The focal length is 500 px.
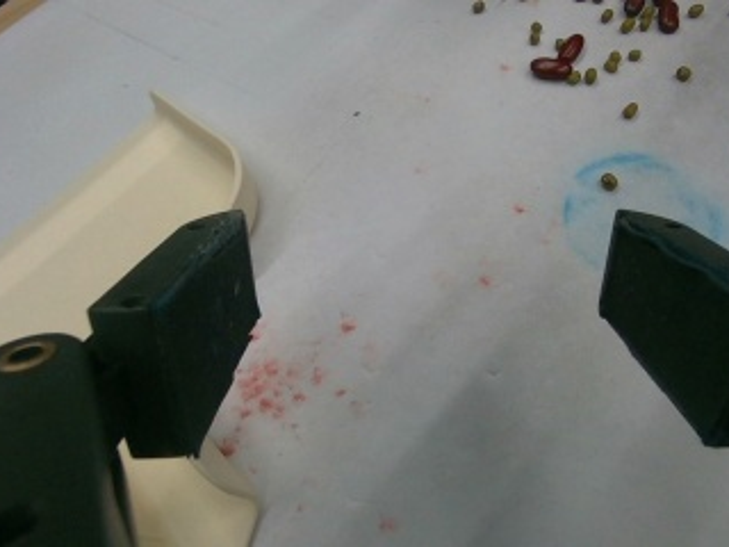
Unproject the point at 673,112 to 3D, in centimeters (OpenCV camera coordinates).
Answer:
(10.8, -5.6, 16.4)

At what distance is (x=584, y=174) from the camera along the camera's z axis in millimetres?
162

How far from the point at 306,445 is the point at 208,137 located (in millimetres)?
125

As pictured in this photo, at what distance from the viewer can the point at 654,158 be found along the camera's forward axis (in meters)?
0.157

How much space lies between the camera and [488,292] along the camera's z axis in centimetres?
15.1

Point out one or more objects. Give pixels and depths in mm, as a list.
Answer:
- white tabletop (399, 377): 145 mm
- cream plastic dustpan (58, 245): 213 mm

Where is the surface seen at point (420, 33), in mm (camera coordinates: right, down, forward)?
(26, -109, 223)

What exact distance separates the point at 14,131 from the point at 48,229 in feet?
0.300

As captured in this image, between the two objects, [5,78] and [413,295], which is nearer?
[413,295]

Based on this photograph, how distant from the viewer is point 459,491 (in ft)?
0.412

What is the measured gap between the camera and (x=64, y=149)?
0.252 m

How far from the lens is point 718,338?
0.073m

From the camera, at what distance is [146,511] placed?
0.476ft

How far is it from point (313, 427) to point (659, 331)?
0.317ft

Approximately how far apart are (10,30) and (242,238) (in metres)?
0.341

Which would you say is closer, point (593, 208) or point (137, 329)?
point (137, 329)

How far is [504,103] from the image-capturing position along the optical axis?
18.8cm

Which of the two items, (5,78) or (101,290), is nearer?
(101,290)
